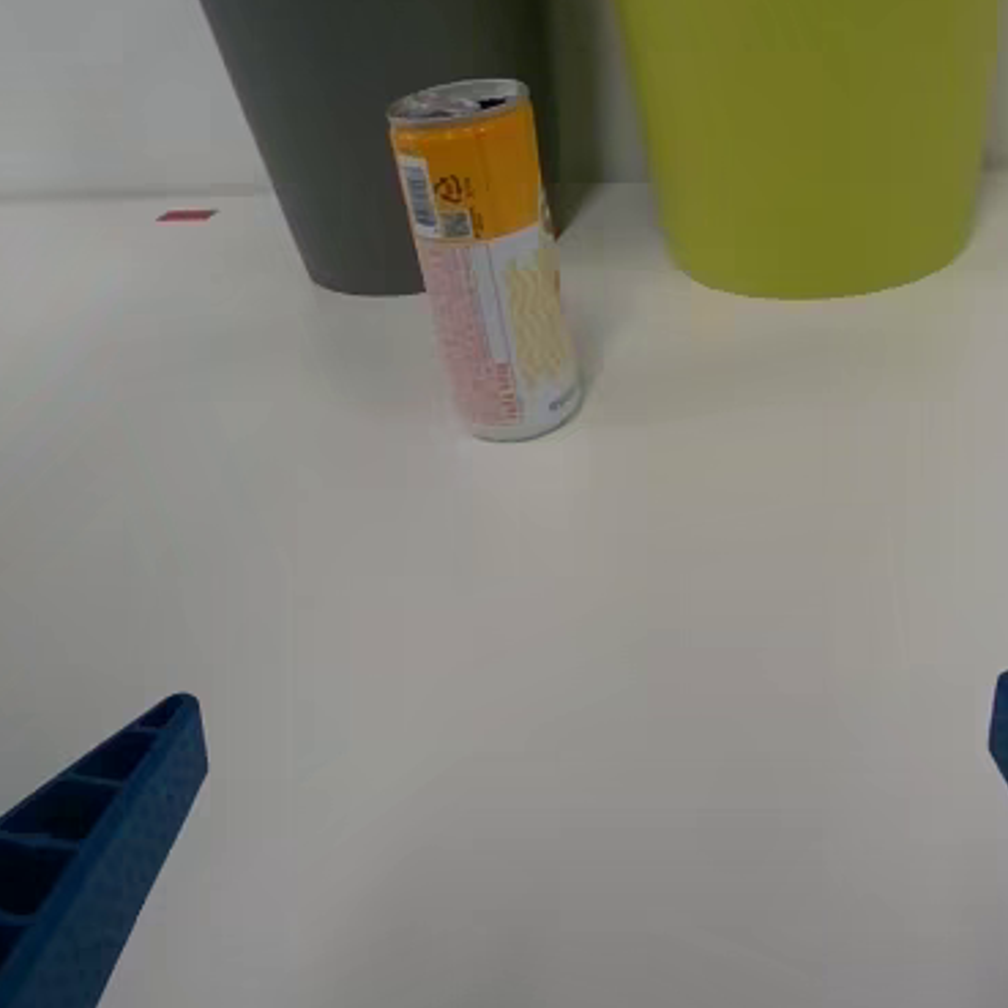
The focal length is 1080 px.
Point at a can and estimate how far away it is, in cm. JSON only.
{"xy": [490, 260], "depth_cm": 39.2}
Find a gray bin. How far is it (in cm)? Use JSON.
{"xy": [375, 42], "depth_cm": 50.0}
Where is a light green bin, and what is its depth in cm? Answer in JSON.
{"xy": [815, 1], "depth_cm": 43.0}
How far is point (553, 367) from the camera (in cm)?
42.4
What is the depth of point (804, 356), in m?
0.46
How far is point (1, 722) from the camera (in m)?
0.33
